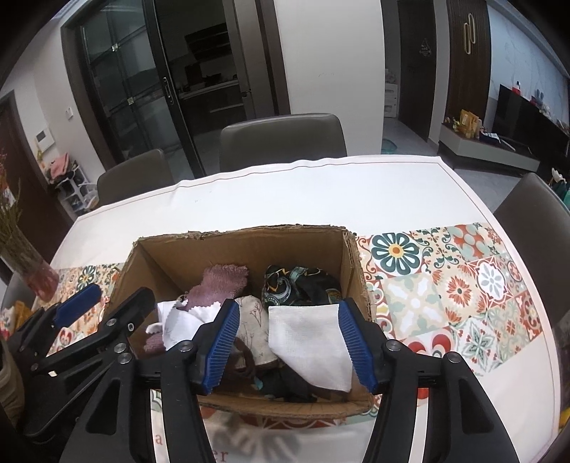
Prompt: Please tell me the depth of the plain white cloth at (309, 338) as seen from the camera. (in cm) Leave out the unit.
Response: 17.9

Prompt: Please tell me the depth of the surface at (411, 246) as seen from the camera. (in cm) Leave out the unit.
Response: 34.6

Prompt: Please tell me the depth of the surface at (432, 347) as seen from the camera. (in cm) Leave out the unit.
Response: 23.0

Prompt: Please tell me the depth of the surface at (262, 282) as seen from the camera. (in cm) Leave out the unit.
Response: 25.0

